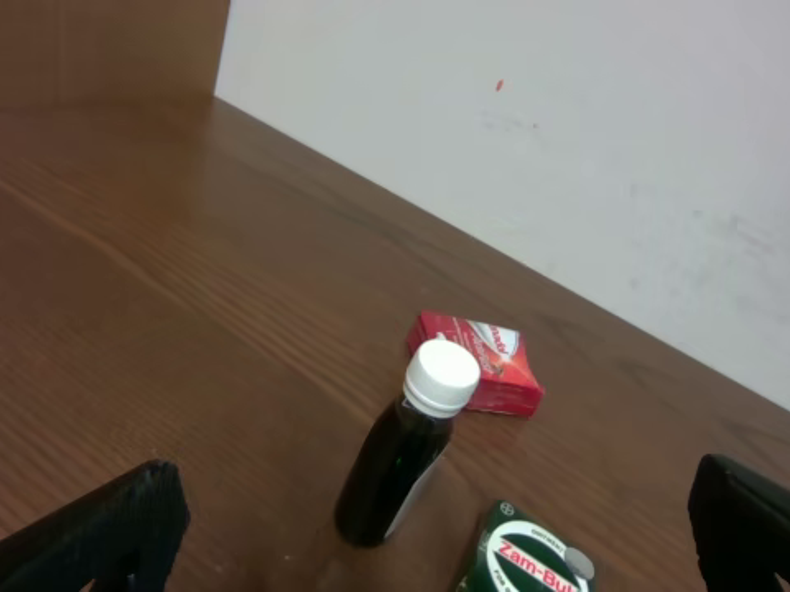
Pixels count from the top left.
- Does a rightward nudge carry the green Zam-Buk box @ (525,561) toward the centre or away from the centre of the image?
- away from the centre
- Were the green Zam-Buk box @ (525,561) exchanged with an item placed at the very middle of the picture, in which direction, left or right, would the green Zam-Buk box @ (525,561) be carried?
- left
